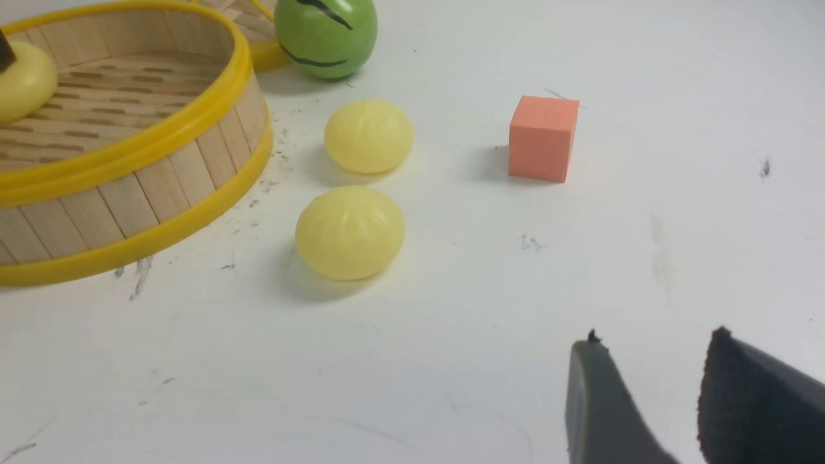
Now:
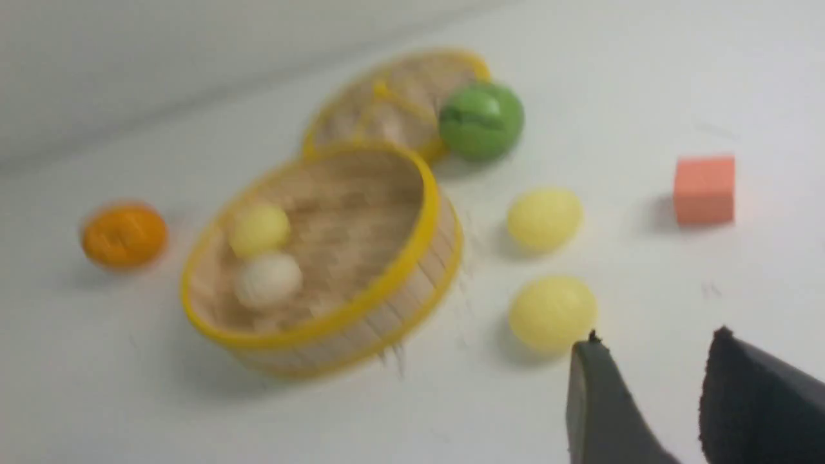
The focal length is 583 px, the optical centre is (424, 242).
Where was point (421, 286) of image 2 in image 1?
[194, 176]
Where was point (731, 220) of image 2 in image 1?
[561, 180]
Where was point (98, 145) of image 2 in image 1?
out of view
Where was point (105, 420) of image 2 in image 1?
out of view
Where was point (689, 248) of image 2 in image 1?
[515, 201]
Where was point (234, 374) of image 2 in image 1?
out of view
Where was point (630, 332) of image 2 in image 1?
[433, 268]
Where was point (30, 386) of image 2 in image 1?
out of view
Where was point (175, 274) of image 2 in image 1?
out of view
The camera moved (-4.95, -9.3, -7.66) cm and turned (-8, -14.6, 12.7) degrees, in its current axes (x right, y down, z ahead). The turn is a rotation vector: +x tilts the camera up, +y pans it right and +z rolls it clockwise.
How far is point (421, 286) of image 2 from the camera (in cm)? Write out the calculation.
Match in image 1: (194, 176)
Lens distortion: small
Corrected for the turn = (194, 176) rotated by (8, 14.6, -12.7) degrees = (332, 134)
Parallax in y = 134 − 286 = -152 px
Pixels from centre = 134 − 242 = -108 px
Depth = (focal length × move down − pixels from centre × move ahead) / parallax = (583 × (-9.3) − (-108) × (-7.66)) / (-152) = (-5421.9 − 827.28) / (-152) = -6249.18 / (-152) = 41.1 cm
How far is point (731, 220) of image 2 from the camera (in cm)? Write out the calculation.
Match in image 1: (561, 180)
Lens distortion: small
Corrected for the turn = (561, 180) rotated by (8, 14.6, -12.7) degrees = (708, 35)
Parallax in y = 35 − 220 = -185 px
Pixels from centre = 35 − 242 = -207 px
Depth = (focal length × move down − pixels from centre × move ahead) / parallax = (583 × (-9.3) − (-207) × (-7.66)) / (-185) = (-5421.9 − 1585.62) / (-185) = -7007.52 / (-185) = 37.9 cm
